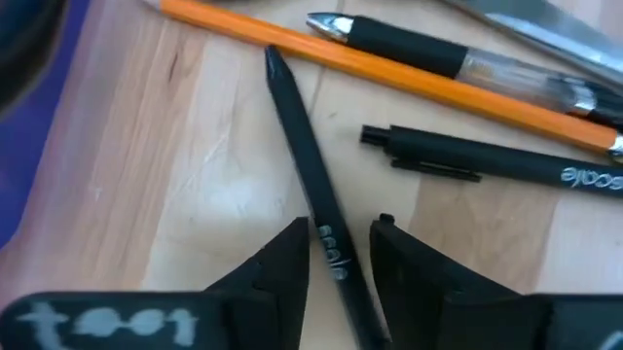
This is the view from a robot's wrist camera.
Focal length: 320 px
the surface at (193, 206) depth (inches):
4.2
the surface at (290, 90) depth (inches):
4.0
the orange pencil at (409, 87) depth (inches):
4.0
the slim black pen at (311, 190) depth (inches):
3.9
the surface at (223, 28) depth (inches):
4.1
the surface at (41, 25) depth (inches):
4.2
